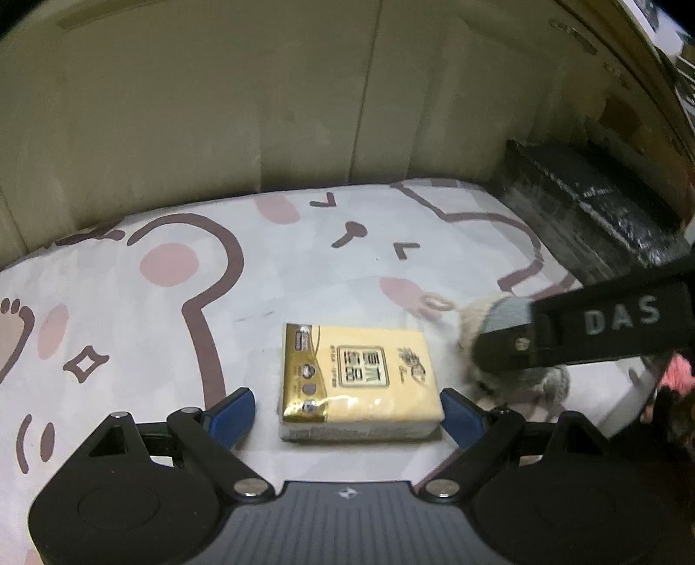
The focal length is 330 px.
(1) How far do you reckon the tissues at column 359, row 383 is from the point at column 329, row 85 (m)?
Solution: 0.241 meters
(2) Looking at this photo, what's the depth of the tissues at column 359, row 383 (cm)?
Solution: 13.1 centimeters
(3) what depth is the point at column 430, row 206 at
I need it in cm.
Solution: 28.3 centimeters
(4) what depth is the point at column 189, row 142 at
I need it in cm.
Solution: 20.9 centimeters
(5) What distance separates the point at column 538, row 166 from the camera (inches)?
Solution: 10.4 inches
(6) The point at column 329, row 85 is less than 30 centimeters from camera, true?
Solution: Yes
